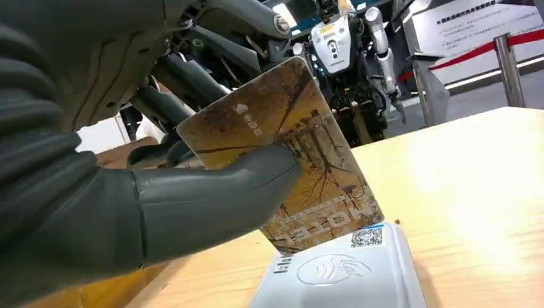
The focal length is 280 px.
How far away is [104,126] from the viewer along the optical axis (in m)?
0.653

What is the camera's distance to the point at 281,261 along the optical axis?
6.95 inches

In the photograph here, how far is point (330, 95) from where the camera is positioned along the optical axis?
2306mm
